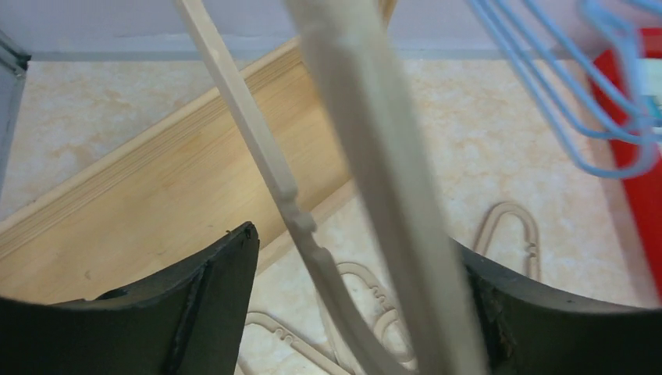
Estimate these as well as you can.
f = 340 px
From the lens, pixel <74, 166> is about 47 centimetres away.
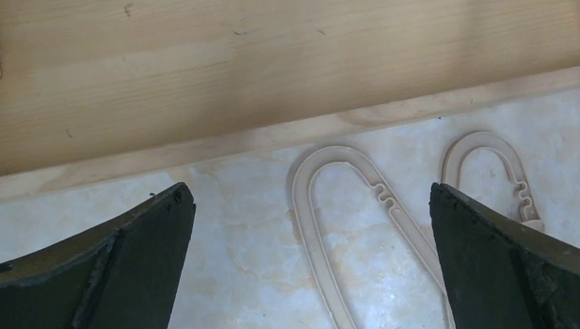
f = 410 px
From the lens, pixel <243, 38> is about 34 centimetres away.
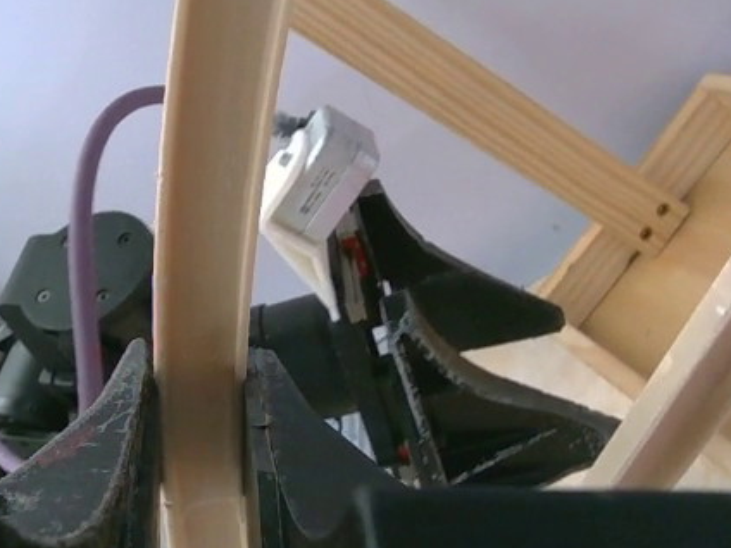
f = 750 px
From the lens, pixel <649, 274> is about 63 centimetres away.
